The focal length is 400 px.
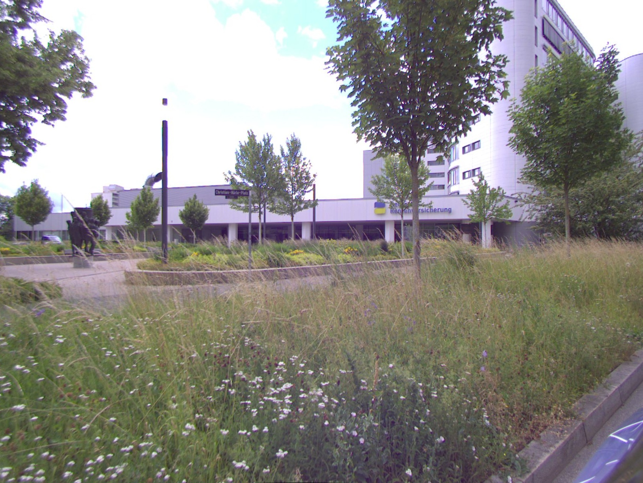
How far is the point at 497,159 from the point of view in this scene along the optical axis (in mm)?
47635

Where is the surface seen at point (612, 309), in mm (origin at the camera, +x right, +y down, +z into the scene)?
(4544, 1020, 6485)

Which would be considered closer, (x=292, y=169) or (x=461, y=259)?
(x=461, y=259)

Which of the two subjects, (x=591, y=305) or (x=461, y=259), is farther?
(x=461, y=259)

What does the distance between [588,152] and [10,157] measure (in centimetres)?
1558

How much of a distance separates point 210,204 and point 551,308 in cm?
4716

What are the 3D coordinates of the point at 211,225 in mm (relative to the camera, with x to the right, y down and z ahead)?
(-16569, -2289, 59249)

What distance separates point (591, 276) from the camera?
7.97 m

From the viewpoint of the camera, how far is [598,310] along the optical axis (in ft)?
20.2

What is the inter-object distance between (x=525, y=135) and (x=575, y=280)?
657cm

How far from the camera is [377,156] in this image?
7163 mm

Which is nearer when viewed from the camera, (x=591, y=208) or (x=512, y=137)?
(x=512, y=137)

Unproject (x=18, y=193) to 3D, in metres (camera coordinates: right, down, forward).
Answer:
(-23.70, -3.62, 30.06)

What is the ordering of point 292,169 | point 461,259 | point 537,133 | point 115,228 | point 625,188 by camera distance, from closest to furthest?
point 461,259
point 537,133
point 625,188
point 292,169
point 115,228

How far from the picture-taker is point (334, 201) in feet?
149

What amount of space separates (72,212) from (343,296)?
2171 centimetres

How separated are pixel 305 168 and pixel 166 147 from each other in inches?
421

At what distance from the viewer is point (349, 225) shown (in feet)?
190

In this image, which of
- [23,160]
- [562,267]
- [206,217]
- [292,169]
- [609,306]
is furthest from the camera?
[206,217]

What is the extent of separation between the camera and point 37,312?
5274mm

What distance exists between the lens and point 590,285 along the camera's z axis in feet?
26.7

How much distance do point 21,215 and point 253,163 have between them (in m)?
22.3

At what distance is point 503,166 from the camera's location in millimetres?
47067
